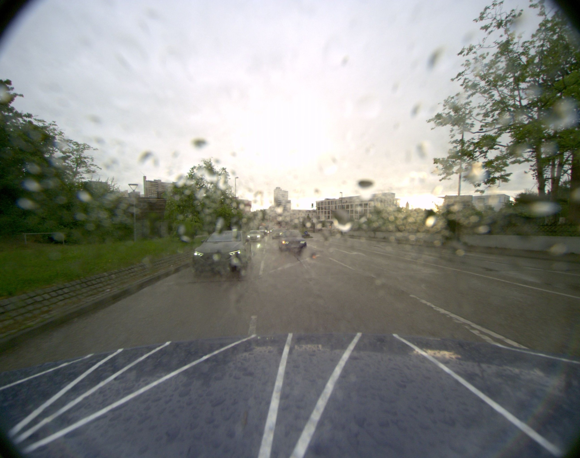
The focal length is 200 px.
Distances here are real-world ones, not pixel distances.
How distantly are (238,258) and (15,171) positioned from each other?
18390mm

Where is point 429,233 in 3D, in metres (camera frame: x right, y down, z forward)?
(13.73, 0.25, 20.22)

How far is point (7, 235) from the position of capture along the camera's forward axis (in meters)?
13.1

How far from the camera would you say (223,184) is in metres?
40.8

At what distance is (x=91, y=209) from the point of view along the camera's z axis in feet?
56.5

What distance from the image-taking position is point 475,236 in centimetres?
1558

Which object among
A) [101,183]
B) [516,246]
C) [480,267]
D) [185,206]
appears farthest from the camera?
[185,206]

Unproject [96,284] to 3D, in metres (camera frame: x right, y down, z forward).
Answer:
(-4.77, 1.30, 4.98)

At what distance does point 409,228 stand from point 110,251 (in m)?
25.7

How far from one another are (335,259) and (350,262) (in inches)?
45.5

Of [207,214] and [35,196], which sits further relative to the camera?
[207,214]

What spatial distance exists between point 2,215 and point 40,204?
6.58 ft

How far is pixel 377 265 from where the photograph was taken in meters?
8.51

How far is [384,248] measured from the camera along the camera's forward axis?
16.2 m

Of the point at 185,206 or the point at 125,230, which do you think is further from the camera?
the point at 185,206

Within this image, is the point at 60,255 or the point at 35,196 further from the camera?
the point at 35,196

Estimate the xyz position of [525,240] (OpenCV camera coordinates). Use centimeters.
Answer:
(1427, 55, 1242)

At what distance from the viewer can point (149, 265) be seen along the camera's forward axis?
7294 millimetres

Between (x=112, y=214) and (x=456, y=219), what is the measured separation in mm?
33169

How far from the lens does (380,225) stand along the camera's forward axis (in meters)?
32.3

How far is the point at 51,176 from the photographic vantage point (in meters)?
14.8

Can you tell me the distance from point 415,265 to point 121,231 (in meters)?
26.4

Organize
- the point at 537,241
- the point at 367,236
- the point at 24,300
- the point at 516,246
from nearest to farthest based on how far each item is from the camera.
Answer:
1. the point at 24,300
2. the point at 537,241
3. the point at 516,246
4. the point at 367,236
